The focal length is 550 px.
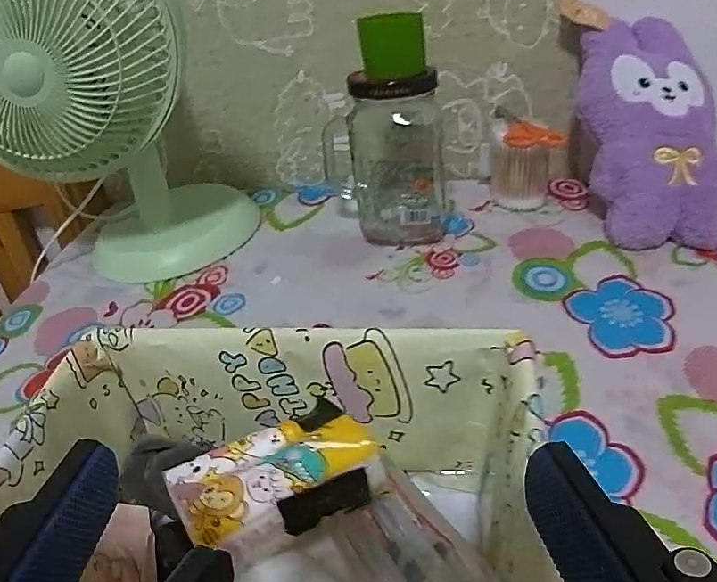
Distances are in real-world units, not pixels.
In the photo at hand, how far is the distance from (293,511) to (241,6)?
49.4 centimetres

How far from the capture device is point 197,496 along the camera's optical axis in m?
0.175

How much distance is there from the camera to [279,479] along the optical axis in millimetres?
179

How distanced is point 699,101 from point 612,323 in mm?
229

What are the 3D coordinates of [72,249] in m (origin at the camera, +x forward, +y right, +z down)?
(0.544, -0.312, -0.047)

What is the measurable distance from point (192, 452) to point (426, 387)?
9.9cm

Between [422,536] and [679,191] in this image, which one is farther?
[679,191]

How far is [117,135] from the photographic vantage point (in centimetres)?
37.1

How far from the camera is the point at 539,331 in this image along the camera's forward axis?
0.352 m

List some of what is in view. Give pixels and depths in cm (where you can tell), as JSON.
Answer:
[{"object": "purple plush rabbit", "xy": [655, 140], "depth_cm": 39.2}, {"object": "glass mug-jar", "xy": [399, 159]}, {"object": "cotton-swab jar", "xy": [520, 171], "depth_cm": 47.2}, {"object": "yellow cartoon tissue pack", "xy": [272, 471], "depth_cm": 18.0}]

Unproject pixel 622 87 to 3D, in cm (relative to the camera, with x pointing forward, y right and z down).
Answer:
(40.8, 22.7, -17.2)

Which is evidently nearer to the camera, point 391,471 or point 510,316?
point 391,471

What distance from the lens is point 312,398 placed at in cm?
22.9

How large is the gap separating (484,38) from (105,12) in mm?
348

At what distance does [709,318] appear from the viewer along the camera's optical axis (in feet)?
1.105

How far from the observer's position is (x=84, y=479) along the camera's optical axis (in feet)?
0.306

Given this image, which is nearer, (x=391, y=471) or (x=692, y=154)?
(x=391, y=471)

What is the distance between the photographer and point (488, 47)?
19.33 inches
